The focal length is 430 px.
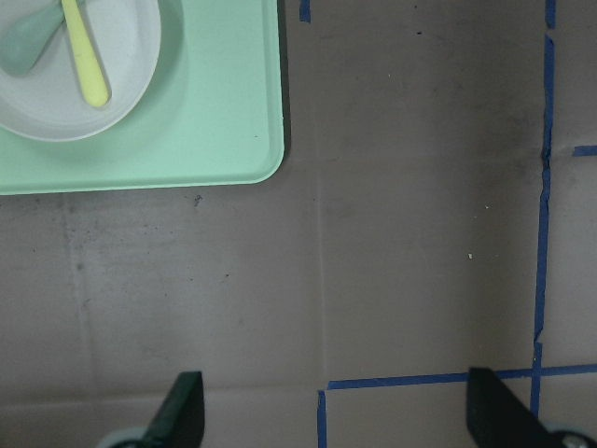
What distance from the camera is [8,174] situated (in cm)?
41.8

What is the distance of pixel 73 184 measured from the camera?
1.385ft

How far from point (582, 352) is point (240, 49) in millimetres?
484

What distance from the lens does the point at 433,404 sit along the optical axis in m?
0.48

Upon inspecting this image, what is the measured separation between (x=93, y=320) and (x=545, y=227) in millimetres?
480

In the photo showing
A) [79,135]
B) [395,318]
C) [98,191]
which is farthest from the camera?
[395,318]

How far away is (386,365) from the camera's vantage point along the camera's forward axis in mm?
467

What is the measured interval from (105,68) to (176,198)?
0.452ft

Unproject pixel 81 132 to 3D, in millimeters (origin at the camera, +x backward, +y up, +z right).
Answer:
(-405, 84, -209)

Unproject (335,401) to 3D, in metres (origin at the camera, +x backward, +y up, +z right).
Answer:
(-0.472, -0.198, 0.034)

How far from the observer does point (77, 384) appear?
45.8 cm

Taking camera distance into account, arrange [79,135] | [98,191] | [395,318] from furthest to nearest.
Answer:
1. [395,318]
2. [98,191]
3. [79,135]

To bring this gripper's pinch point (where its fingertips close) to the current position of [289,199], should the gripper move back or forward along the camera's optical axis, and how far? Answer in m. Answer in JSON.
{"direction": "forward", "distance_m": 0.275}

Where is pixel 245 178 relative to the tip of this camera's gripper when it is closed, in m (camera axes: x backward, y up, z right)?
(-0.269, 0.102, -0.069)

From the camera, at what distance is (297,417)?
473 millimetres

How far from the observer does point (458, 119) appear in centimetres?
42.7

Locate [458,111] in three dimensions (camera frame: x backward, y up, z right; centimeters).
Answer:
(-42.6, 10.8, 15.2)

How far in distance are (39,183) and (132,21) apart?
0.18 m

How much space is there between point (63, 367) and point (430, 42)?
19.67 inches

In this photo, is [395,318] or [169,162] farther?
[395,318]

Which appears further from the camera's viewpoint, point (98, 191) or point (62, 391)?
point (62, 391)

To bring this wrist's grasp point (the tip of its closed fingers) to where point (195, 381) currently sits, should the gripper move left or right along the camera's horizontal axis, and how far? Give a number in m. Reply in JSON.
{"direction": "left", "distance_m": 0.046}

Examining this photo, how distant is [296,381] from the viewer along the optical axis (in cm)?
46.6

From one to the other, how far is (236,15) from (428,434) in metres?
0.48

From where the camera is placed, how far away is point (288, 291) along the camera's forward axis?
45.0cm

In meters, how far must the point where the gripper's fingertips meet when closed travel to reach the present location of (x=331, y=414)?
0.35
